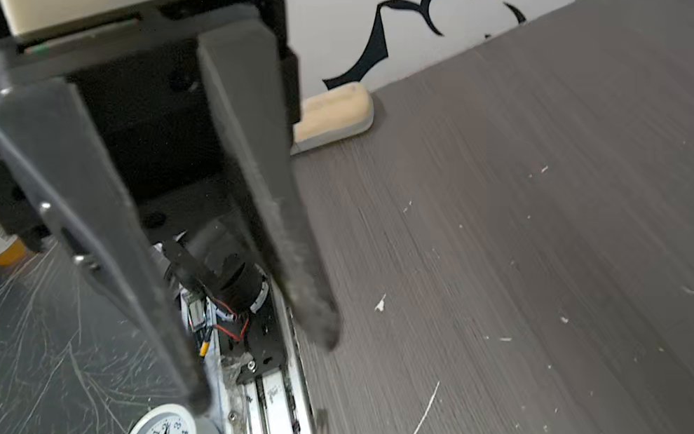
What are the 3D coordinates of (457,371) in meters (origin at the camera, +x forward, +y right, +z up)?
(0.460, 0.103, -0.139)

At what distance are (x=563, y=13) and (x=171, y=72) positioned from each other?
2.419ft

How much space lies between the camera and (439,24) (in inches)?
30.02

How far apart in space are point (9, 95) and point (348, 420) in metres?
0.415

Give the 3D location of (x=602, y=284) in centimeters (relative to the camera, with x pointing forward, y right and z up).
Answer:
(47.6, 24.8, -6.2)

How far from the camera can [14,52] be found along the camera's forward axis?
11.9cm

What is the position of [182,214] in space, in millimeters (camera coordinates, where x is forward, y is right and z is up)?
(160, -58, 1)

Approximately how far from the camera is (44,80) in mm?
111

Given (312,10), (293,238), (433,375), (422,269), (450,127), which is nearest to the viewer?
(293,238)

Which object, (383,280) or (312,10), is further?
(312,10)

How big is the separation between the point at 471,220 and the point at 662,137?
234 mm

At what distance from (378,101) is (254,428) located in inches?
17.67

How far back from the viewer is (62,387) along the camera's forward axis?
0.547m

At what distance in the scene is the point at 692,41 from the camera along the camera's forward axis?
2.054 feet

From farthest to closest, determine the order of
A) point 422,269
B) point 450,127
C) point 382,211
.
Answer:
point 450,127 → point 382,211 → point 422,269

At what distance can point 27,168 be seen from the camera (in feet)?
0.340

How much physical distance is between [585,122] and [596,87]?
0.061 metres

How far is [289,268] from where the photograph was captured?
0.110 metres

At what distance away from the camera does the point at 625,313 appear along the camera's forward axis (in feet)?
1.493

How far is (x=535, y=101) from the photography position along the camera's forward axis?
62.9 centimetres

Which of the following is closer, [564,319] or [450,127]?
[564,319]

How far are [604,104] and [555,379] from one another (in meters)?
0.341

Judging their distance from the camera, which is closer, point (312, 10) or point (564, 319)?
point (564, 319)
